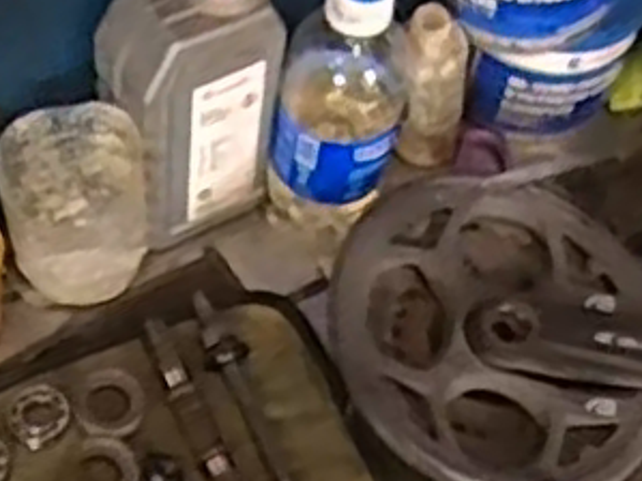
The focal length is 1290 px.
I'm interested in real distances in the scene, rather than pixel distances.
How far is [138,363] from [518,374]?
0.19 metres

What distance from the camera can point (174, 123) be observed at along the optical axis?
62.6 cm

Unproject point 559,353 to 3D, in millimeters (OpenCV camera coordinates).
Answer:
(117, 56, 649)

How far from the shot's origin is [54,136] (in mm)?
644

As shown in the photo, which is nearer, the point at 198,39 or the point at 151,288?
the point at 198,39

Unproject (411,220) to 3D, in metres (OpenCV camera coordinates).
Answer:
(0.046, -0.010, 0.674)

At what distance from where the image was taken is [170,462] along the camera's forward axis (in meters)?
0.62

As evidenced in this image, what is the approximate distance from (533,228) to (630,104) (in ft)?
0.43

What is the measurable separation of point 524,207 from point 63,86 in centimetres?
24.7

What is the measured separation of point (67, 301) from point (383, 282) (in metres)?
0.17

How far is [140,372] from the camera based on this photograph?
2.126 ft

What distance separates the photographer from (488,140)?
766mm

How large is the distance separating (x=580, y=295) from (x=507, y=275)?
0.129ft

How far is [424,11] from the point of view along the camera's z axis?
2.181 ft

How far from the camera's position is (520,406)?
2.121 ft

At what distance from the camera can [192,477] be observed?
24.60 inches

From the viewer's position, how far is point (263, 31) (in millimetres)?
611

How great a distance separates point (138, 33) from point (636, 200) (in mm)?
286

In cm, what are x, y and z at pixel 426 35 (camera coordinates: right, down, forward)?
(5.2, -10.3, 67.0)

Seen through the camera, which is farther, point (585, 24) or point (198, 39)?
point (585, 24)
